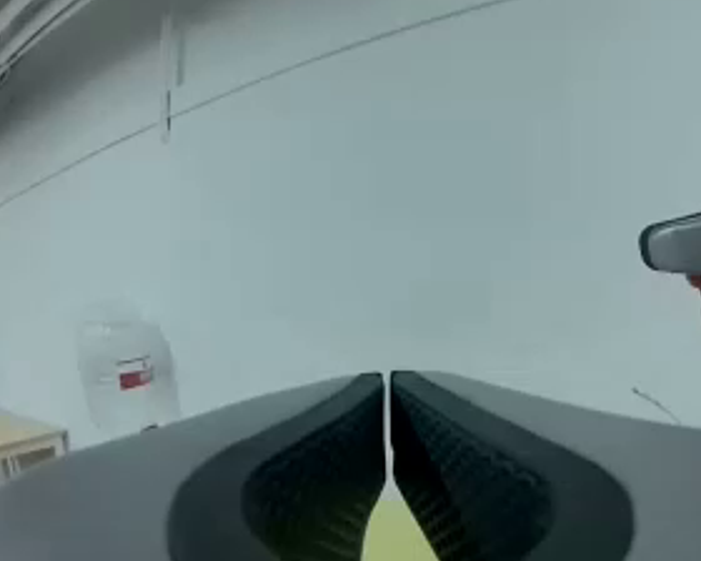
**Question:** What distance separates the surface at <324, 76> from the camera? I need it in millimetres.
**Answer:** approximately 1238 mm

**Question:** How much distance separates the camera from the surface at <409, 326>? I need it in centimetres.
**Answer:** approximately 113.4 cm

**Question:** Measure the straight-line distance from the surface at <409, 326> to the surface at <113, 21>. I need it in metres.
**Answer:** approximately 2.432 m

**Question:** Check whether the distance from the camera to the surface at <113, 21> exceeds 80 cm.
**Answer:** yes

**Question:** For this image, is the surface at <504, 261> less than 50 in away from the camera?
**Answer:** yes

